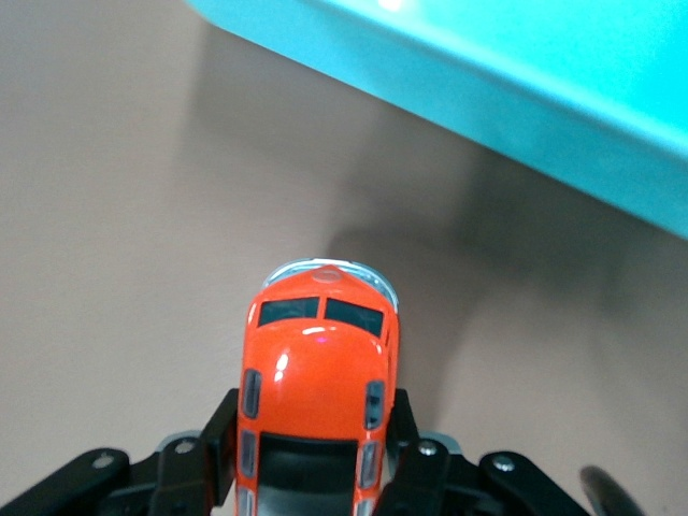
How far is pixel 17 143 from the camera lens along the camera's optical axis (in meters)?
0.22

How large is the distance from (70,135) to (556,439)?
28.6 cm

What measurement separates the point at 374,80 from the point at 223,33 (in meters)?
0.09

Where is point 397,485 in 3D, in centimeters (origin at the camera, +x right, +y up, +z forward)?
(1.1, -5.1, 9.3)

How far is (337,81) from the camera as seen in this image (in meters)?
0.20

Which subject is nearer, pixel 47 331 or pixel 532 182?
pixel 532 182

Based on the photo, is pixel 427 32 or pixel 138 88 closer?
pixel 427 32

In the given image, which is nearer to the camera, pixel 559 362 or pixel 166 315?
pixel 559 362

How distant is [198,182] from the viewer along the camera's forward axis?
207mm

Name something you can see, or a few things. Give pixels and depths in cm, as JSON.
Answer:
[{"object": "orange bus", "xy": [319, 371], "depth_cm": 11.1}, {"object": "box", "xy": [516, 75], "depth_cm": 10.3}]

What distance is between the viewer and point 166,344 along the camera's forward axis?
21.7 cm

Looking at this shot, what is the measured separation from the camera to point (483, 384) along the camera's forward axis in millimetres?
199

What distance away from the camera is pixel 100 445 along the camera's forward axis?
227 mm

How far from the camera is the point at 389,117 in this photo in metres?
0.19

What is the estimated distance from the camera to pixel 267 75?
0.20m

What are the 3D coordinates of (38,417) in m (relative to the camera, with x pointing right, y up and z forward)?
(-0.172, -0.088, 0.230)

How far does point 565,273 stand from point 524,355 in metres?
0.04

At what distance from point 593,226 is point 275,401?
16.0 cm
